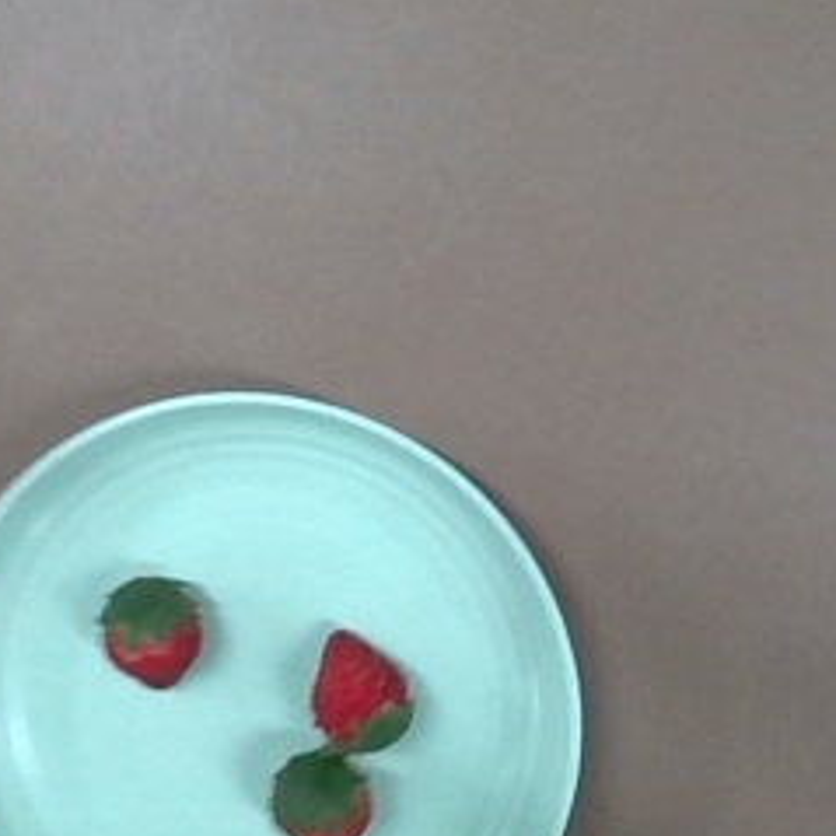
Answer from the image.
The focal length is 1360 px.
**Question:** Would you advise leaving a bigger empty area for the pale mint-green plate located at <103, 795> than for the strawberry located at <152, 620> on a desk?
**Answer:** Yes

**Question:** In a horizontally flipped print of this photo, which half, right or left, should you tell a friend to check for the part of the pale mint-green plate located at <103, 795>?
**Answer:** Right

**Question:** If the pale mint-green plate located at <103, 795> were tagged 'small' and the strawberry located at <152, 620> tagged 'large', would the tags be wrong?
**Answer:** Yes

